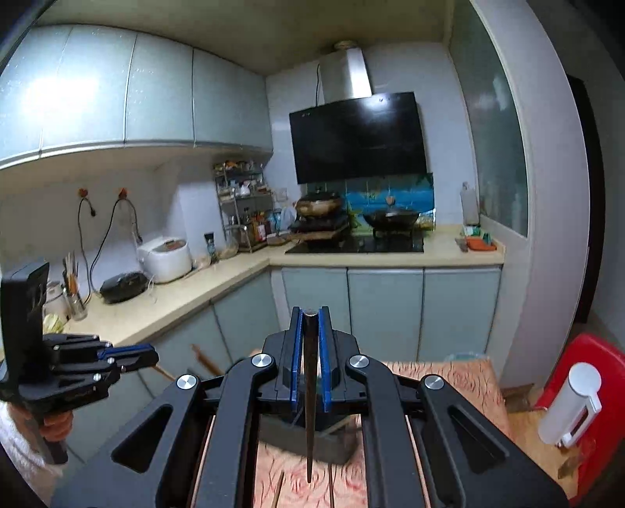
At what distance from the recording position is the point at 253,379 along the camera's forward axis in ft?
0.23

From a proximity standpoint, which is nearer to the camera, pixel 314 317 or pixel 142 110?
pixel 314 317

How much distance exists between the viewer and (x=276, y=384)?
0.234 ft

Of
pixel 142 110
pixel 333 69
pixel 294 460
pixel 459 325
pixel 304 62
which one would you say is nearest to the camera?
pixel 294 460

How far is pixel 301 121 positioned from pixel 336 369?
1.65m

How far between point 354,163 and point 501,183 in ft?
2.88

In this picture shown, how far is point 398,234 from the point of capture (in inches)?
52.60

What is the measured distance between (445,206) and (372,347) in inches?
38.43

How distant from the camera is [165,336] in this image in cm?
71.2

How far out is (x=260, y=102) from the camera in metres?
1.52

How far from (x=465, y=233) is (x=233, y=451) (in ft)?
4.90

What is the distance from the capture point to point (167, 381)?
68.3 centimetres

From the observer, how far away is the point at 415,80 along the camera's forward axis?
1154 mm

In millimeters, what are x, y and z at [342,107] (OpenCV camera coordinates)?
(202, -941, 1301)

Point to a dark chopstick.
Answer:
[310,395]

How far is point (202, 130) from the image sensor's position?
1.08 m

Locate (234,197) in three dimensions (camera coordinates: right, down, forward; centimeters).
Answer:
(-46.7, -36.5, 141.2)

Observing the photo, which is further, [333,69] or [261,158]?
[261,158]
